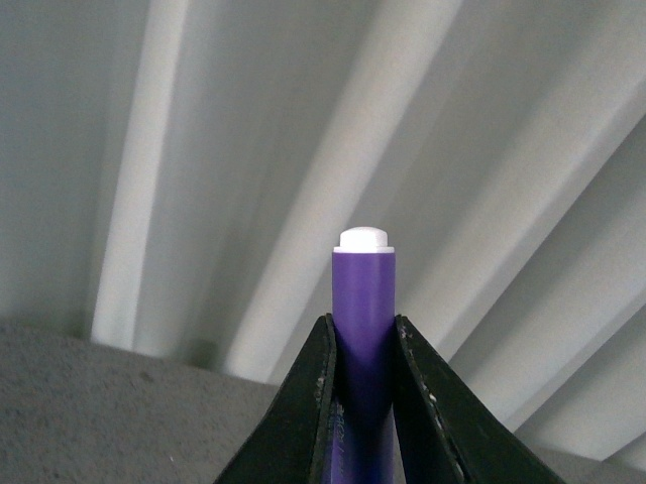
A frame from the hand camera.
Seen from the camera, the spot at pixel (x=382, y=185) lies at a depth of 33.9 cm.
Of the spot at pixel (x=56, y=110) and the spot at pixel (x=629, y=227), the one in front from the camera's view is the spot at pixel (x=56, y=110).
From the camera's viewpoint, the farther of the spot at pixel (x=7, y=367) and the spot at pixel (x=635, y=380) is the spot at pixel (x=635, y=380).
The distance from the spot at pixel (x=635, y=380) to the spot at pixel (x=629, y=227) is 25.6 cm.
